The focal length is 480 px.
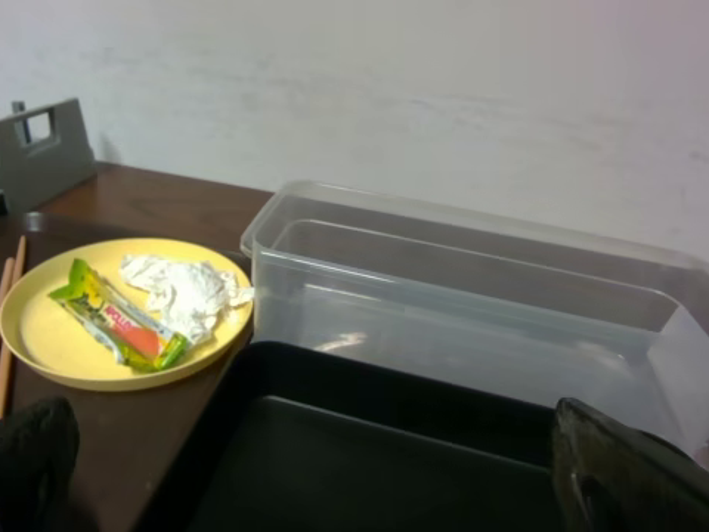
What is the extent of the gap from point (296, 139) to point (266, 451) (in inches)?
15.77

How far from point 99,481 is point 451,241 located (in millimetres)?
299

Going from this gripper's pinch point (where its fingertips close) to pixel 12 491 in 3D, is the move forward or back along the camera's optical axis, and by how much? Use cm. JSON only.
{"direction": "back", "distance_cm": 2.5}

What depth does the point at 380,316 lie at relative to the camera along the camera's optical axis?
299 mm

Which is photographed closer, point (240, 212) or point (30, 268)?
point (30, 268)

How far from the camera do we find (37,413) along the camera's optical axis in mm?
80

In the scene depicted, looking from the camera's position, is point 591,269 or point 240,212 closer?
point 591,269

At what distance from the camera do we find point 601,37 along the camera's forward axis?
1.617 ft

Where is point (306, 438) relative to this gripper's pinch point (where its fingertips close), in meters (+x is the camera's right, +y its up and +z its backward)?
(-0.021, -0.073, -0.204)

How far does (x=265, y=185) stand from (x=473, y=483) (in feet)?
1.459

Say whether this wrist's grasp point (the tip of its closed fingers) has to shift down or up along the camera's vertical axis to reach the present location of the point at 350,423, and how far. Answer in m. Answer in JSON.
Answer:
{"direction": "down", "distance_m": 0.068}

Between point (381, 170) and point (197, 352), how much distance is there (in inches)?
13.32

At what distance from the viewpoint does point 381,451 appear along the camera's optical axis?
0.980 feet

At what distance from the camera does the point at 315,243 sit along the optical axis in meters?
0.410

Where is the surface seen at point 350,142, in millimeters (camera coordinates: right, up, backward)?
(-6, 148, -575)

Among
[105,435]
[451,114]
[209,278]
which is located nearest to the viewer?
[105,435]

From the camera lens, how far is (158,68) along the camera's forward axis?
1.853ft

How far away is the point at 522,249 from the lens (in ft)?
1.303

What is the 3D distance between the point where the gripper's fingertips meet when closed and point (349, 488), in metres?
0.200

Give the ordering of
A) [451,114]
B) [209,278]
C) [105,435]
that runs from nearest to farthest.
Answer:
1. [105,435]
2. [209,278]
3. [451,114]

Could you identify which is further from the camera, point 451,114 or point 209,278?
point 451,114

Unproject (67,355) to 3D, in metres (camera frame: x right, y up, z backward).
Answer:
(-0.202, -0.063, -0.317)

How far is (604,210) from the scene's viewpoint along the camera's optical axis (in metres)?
0.574

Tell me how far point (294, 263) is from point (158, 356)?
0.122 metres

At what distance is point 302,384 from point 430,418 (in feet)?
0.276

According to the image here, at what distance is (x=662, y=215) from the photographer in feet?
1.864

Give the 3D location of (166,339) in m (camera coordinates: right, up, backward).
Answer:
(-0.135, -0.052, -0.331)
